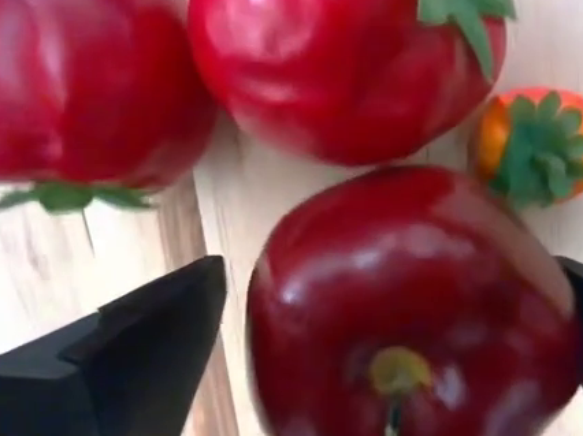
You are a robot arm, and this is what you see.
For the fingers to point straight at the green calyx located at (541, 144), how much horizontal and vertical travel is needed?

38 millimetres right, 31 millimetres up

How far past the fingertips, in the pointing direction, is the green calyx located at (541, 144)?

13 millimetres

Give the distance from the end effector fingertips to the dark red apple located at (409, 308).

36 millimetres

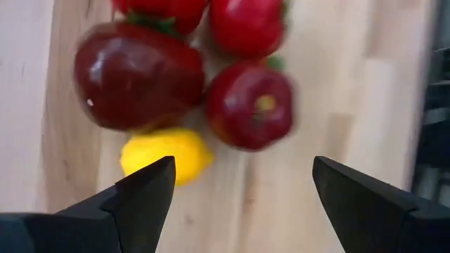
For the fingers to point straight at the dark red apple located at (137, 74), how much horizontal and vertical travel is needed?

62 millimetres left, 40 millimetres up

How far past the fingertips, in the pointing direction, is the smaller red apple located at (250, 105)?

48 millimetres

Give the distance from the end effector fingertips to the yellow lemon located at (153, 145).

78 millimetres

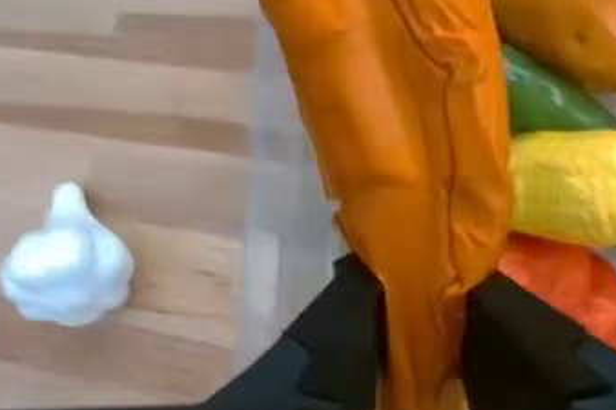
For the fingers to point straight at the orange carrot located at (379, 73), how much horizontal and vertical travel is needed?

9 millimetres left, 40 millimetres up

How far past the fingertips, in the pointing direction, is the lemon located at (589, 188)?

94 millimetres

